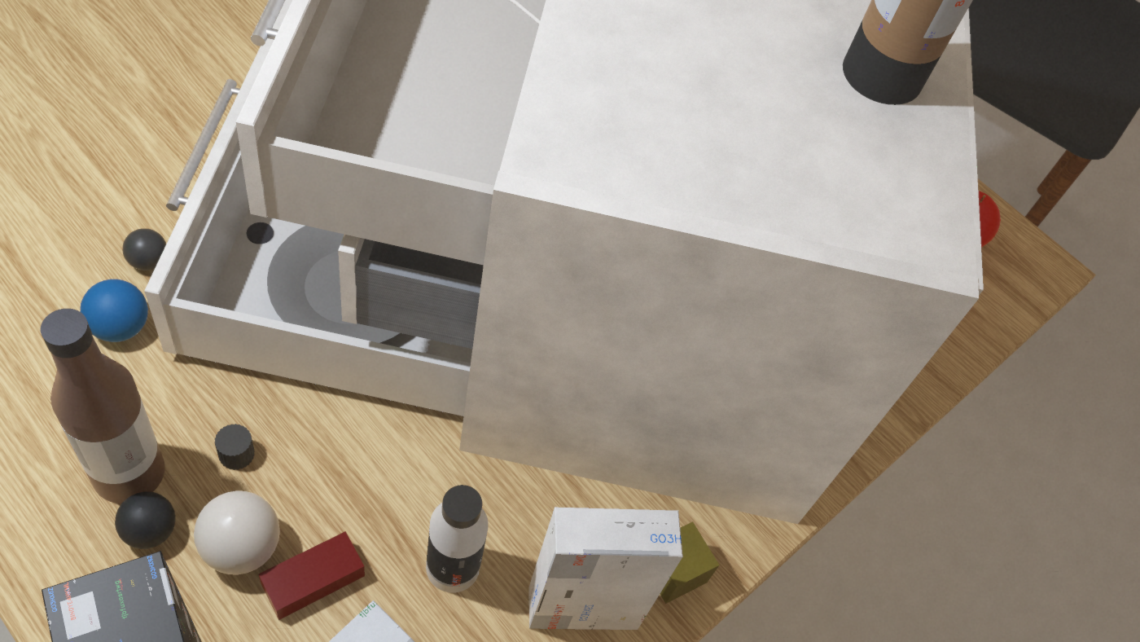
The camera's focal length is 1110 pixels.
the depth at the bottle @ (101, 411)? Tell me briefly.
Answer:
Approximately 81.4 cm.
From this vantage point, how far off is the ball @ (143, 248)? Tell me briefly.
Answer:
About 103.0 cm.
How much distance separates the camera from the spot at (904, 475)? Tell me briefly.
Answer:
Depth: 192.1 cm.
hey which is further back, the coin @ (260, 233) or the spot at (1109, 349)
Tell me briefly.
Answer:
The more distant is the spot at (1109, 349).
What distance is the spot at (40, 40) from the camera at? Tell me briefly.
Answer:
The depth is 119.7 cm.
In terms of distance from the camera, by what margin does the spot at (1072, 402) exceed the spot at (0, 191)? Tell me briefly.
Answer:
Around 97.1 cm deeper.
